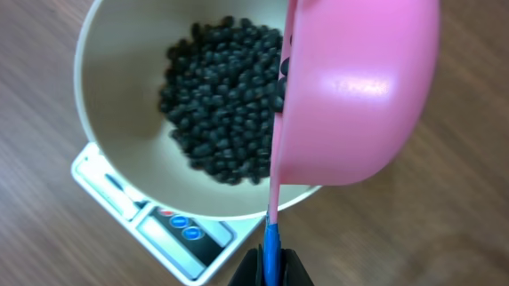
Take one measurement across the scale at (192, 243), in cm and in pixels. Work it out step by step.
Physical span ≈ 13.7 cm
Edge pixels: (85, 190), (231, 254)
Apparent span = √((231 - 85)² + (254 - 190)²) = 159 px
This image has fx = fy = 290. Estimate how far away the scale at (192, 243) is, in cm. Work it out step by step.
Distance from the camera = focal length × physical span / apparent span = 290 × 13.7 / 159 = 25.0 cm
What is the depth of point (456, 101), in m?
0.258
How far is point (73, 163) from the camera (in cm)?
24.7
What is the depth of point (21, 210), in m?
0.262
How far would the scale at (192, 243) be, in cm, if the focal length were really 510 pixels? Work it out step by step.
Distance from the camera = focal length × physical span / apparent span = 510 × 13.7 / 159 = 43.9 cm
